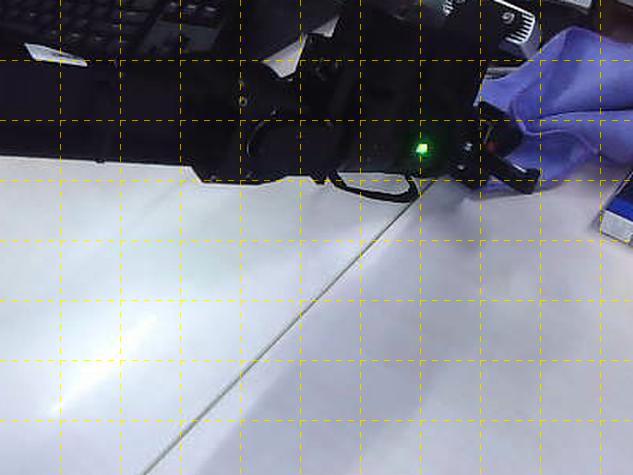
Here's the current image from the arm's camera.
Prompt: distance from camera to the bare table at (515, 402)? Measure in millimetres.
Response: 446 mm

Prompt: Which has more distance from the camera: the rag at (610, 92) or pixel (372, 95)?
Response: the rag at (610, 92)

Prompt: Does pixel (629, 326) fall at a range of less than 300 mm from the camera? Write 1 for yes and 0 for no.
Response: 0

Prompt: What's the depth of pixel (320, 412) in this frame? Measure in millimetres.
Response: 448 mm

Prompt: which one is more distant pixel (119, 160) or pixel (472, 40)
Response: pixel (472, 40)

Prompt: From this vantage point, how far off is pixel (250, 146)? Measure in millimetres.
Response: 398 mm

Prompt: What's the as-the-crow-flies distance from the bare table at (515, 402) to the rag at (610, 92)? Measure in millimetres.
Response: 255 mm

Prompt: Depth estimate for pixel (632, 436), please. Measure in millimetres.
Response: 428 mm

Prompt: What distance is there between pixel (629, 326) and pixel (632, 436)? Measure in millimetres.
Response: 80 mm

